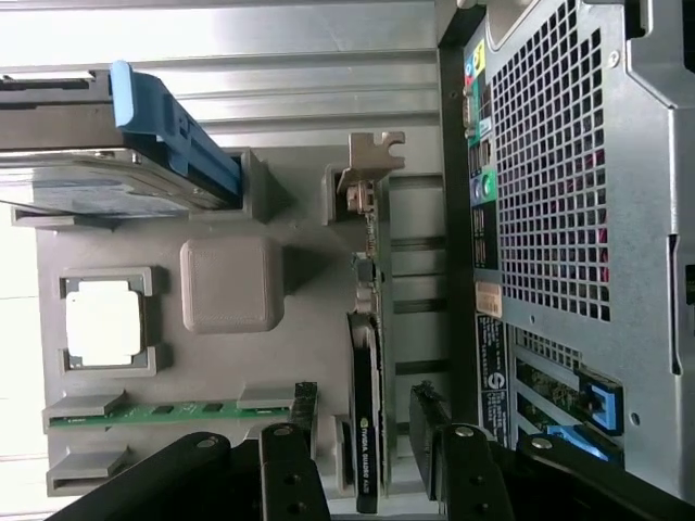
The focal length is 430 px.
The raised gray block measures 0.030 metres across.
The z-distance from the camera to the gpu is 0.195 metres.
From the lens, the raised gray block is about 0.127 metres away.
